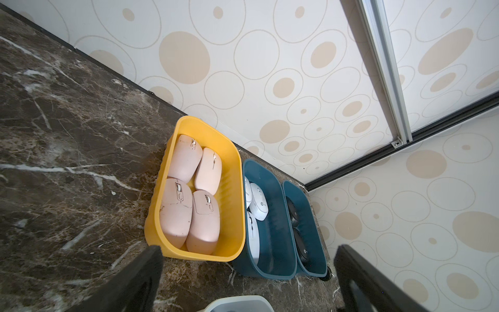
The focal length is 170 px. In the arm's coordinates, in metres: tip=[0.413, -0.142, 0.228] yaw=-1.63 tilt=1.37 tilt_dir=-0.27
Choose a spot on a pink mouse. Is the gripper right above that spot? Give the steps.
Pink mouse: pixel (201, 241)
Where the gripper would land: (109, 305)
Gap right in the image ≈ 0.086 m
Gap up in the image ≈ 0.084 m
Image right, in the arm's axes = (cos(yaw), sin(yaw)) = (cos(-1.63), sin(-1.63)) = (-0.059, -0.998)
Image up, in the arm's axes = (-sin(yaw), cos(yaw)) = (0.998, -0.059)
Move = gap right · image right + gap up · image up = 0.086 · (-0.059, -0.998) + 0.084 · (0.998, -0.059) = (0.079, -0.091) m
New position = tip + move = (0.413, -0.142) + (0.079, -0.091) = (0.492, -0.233) m
Distance to move = √(0.079² + (-0.091)²) = 0.121 m
Lined up (within 0.02 m)? 0.121 ≥ 0.02, so no
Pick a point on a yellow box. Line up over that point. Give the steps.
Yellow box: pixel (229, 195)
Where the gripper would land: (109, 305)
Gap right in the image ≈ 0.130 m
Gap up in the image ≈ 0.185 m
Image right, in the arm's axes = (cos(yaw), sin(yaw)) = (cos(-1.63), sin(-1.63)) = (-0.059, -0.998)
Image up, in the arm's axes = (-sin(yaw), cos(yaw)) = (0.998, -0.059)
Move = gap right · image right + gap up · image up = 0.130 · (-0.059, -0.998) + 0.185 · (0.998, -0.059) = (0.177, -0.141) m
New position = tip + move = (0.413, -0.142) + (0.177, -0.141) = (0.590, -0.283) m
Distance to move = √(0.177² + (-0.141)²) = 0.226 m
Lined up before moving (within 0.02 m)? 0.226 ≥ 0.02, so no
